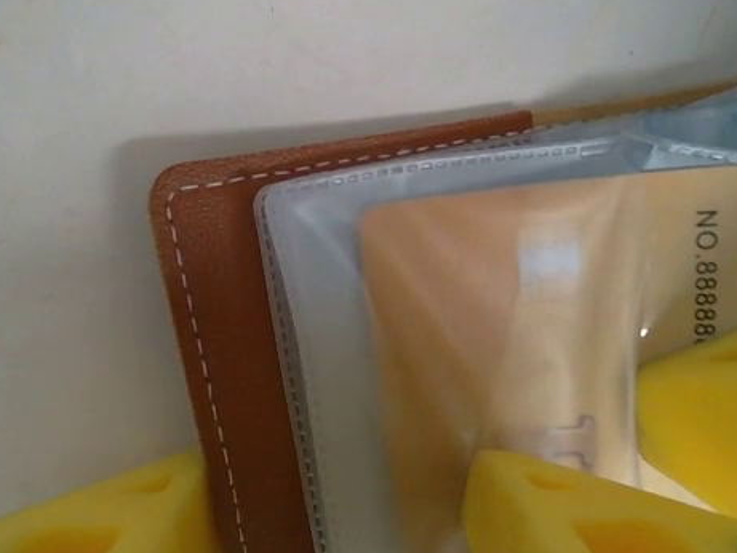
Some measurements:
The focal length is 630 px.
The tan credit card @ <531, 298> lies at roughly 0.09 m from the camera.
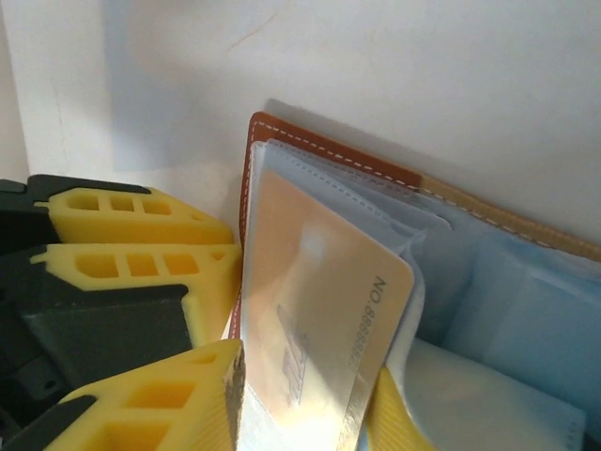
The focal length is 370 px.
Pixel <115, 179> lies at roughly 0.24 m from the camera.
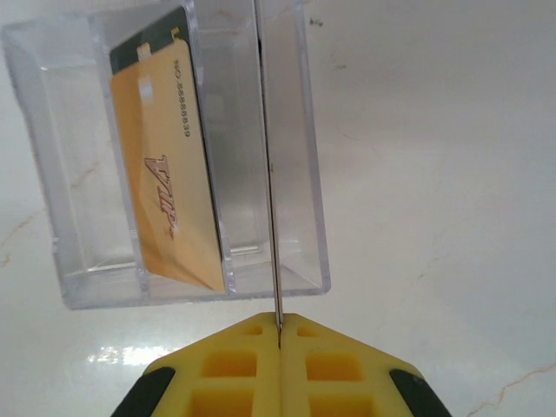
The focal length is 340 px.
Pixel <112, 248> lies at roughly 0.17 m from the camera.
